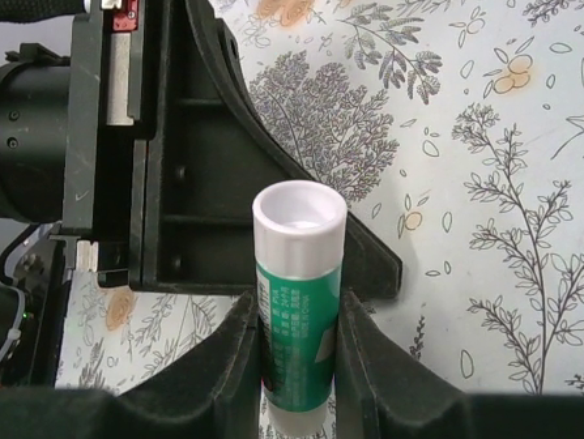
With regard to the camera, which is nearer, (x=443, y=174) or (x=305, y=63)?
(x=443, y=174)

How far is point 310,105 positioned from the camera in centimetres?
27.5

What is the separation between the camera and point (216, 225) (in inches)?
6.66

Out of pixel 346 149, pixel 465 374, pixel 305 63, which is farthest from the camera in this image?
pixel 305 63

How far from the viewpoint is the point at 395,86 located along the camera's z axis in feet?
0.772

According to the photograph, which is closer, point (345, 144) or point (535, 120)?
point (535, 120)

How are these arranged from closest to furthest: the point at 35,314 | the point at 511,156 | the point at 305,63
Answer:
the point at 511,156 → the point at 305,63 → the point at 35,314

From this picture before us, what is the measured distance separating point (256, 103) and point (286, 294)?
0.224 metres

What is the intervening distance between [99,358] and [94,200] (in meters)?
0.172

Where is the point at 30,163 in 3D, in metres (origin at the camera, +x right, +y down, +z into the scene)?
(-0.085, -0.018, 0.170)

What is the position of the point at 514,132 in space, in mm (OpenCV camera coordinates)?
(78, -31, 179)

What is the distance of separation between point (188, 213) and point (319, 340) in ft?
0.239

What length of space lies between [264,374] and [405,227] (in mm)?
87

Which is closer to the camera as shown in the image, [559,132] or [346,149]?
[559,132]

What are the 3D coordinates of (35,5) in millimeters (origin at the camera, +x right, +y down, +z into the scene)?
(-85, -71, 175)

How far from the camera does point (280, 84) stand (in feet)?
1.011

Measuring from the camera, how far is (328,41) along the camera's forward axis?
0.295m

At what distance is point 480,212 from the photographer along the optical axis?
0.172m

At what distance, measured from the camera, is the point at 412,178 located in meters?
0.200

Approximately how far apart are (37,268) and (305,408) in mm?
355

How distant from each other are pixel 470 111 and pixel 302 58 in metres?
0.136

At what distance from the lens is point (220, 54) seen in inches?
6.90

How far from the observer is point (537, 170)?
0.166 metres
